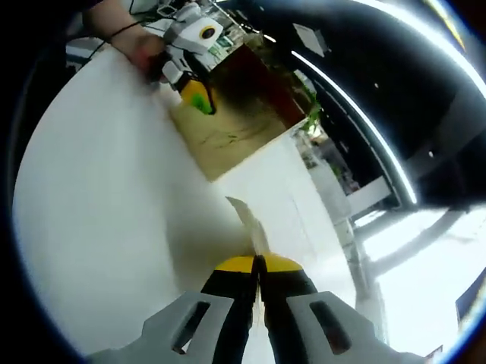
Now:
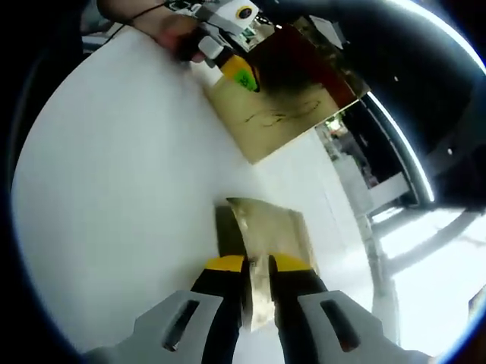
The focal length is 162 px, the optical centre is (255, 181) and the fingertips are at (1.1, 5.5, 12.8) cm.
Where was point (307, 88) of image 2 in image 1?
[261, 107]
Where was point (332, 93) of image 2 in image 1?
[282, 112]
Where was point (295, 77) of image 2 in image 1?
[250, 97]
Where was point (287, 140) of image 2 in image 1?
[240, 160]
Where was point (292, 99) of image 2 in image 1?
[246, 119]
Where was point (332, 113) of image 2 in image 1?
[282, 132]
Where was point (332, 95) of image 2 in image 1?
[283, 114]
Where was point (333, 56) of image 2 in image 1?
[287, 74]
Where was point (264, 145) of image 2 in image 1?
[220, 165]
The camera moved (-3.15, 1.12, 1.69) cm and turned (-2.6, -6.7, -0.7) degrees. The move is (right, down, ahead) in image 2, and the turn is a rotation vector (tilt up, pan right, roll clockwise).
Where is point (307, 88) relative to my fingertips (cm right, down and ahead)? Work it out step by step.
In image 1: (261, 107)
Lens distortion: too large to triangulate
Estimated depth ≈ 14.4 cm
Right of the camera ≈ 5.5 cm
Down from the camera ≈ -9.9 cm
Offset = (right, down, depth) - fingertips = (5.5, -9.9, 14.4) - (1.1, 5.5, 12.8) = (4.4, -15.4, 1.6) cm
If I closed now, would that point be between the fingertips? no
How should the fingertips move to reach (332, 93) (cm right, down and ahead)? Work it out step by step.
In image 1: (282, 112)
Lens distortion: too large to triangulate
Estimated depth ≈ 13.5 cm
Right of the camera ≈ 7.8 cm
Down from the camera ≈ -9.1 cm
Offset = (right, down, depth) - fingertips = (7.8, -9.1, 13.5) - (1.1, 5.5, 12.8) = (6.7, -14.6, 0.7) cm
If I closed now, would that point be between the fingertips? no
